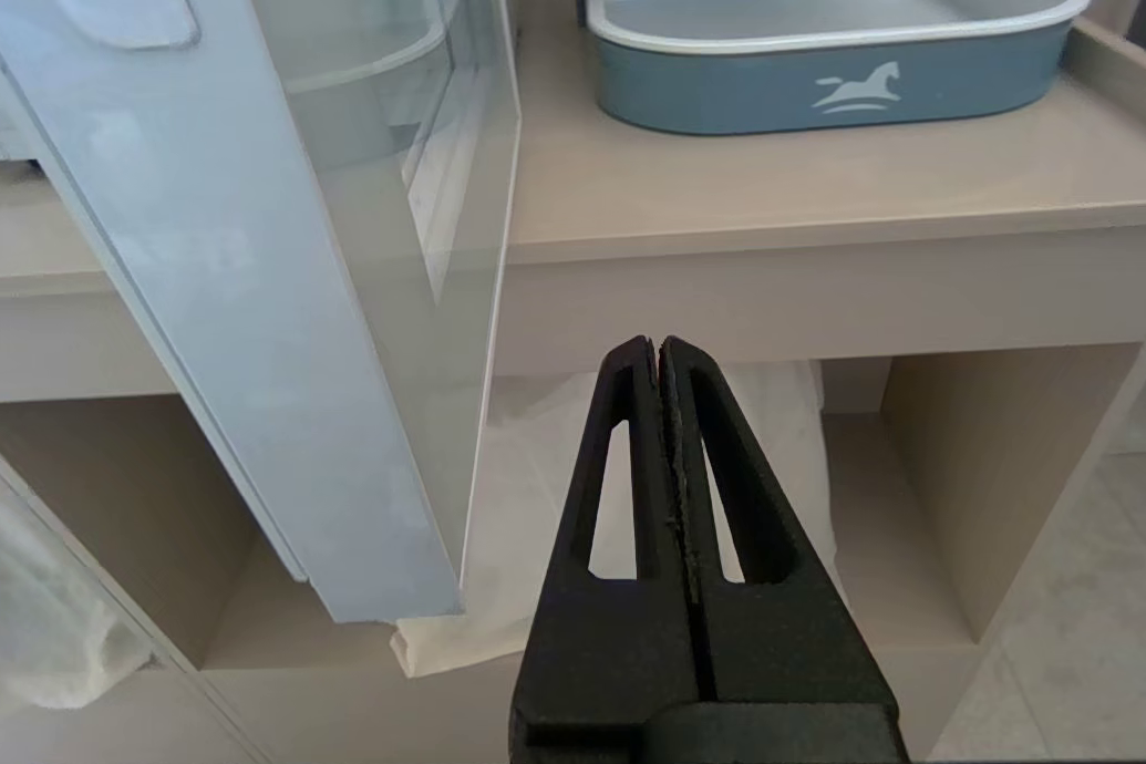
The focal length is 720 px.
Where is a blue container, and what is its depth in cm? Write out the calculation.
Location: (720, 68)
Edge pixels: (600, 67), (1057, 67)
Size in pixels = 1057 - 600 = 457 px
Physical size: about 31.1 cm
Depth = focal length * physical size / size in pixels = 720 * 31.1 / 457 = 49.0 cm
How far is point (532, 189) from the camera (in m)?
0.450
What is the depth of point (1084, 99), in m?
0.491
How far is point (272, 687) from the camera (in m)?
0.785
